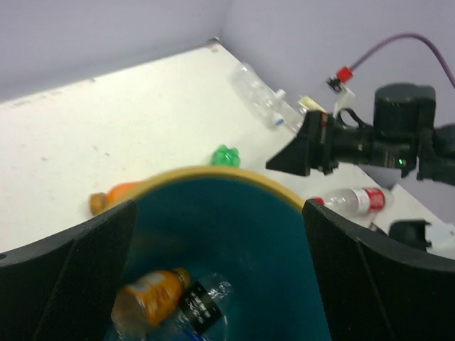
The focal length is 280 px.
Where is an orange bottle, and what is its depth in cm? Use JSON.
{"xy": [146, 294], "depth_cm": 35.8}
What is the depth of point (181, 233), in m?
0.344
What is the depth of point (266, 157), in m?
0.689
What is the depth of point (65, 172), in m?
0.502
